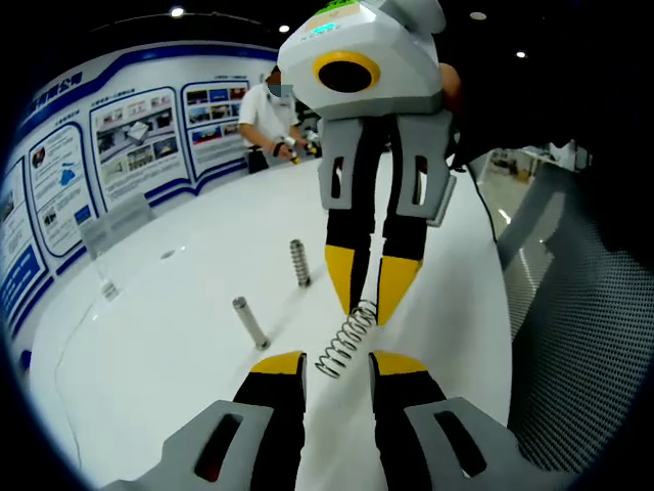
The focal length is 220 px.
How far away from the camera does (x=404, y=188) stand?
10.5 centimetres

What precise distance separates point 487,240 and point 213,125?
2.525 meters

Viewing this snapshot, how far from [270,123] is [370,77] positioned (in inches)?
54.42

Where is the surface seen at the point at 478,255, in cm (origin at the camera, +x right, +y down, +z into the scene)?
(21.0, 0.6, 26.3)

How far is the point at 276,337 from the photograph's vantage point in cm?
19.3

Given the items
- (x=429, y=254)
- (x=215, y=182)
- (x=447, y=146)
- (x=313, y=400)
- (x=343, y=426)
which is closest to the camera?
(x=447, y=146)

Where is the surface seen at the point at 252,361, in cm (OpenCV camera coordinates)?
(-7.3, 10.0, 16.9)

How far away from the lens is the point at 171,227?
55.9cm

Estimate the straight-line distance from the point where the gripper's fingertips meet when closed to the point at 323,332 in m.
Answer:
0.081

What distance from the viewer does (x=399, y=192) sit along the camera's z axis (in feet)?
0.356

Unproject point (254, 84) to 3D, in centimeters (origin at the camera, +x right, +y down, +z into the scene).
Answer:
(-99.8, -212.2, 202.2)

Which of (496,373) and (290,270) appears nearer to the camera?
(496,373)

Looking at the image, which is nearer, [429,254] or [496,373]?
[496,373]

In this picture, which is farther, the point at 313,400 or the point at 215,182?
the point at 215,182

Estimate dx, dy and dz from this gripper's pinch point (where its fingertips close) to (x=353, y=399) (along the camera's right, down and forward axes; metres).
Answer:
(0.011, 0.052, 0.018)

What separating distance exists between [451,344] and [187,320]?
29.1 centimetres

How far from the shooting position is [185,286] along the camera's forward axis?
0.907 feet

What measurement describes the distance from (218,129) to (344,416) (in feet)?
8.476

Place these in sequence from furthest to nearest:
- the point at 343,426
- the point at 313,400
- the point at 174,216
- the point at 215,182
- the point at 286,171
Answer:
the point at 215,182, the point at 286,171, the point at 174,216, the point at 313,400, the point at 343,426

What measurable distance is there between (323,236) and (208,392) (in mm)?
282

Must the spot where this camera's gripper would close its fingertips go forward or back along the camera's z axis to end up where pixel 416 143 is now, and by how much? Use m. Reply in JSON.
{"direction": "back", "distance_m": 0.018}

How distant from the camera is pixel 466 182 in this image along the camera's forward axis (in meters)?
0.598

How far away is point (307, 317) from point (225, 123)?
8.338 feet

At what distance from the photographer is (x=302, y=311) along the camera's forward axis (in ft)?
0.722

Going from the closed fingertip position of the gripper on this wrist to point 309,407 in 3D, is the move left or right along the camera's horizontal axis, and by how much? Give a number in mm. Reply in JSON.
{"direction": "left", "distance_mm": 22}

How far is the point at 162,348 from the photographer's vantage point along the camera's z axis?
0.175m

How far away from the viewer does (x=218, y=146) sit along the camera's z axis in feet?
6.317
